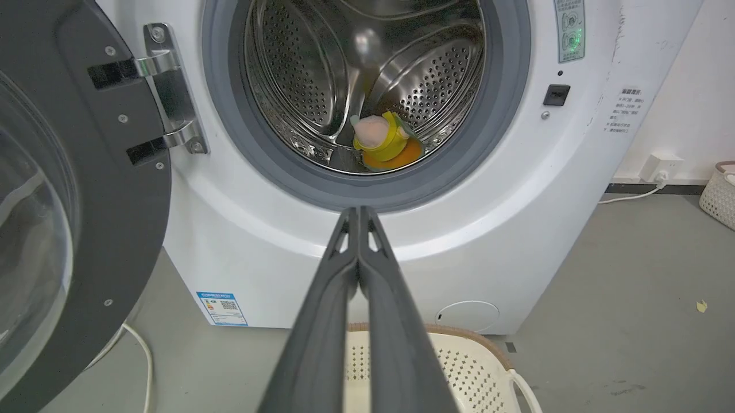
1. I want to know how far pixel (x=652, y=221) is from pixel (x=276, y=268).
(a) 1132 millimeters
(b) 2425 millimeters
a
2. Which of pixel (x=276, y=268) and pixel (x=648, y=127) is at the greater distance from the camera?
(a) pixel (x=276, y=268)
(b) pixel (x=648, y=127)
b
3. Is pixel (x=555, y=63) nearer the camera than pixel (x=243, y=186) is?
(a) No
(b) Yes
b
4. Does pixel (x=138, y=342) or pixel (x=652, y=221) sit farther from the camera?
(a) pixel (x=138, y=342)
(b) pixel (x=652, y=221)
b
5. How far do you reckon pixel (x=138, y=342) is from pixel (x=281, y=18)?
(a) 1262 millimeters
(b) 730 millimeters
b
